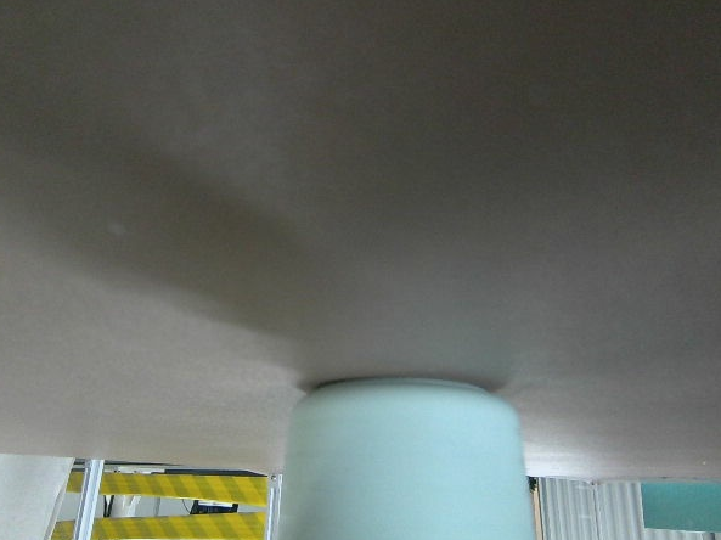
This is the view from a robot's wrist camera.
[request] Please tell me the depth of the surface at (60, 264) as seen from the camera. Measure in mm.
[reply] 64
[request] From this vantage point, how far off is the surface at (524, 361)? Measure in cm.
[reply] 10.5
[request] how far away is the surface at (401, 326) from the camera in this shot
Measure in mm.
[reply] 85
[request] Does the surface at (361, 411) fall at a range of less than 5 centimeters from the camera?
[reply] no
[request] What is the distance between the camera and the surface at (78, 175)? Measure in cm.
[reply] 4.5
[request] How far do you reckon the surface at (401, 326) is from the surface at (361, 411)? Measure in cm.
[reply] 3.5
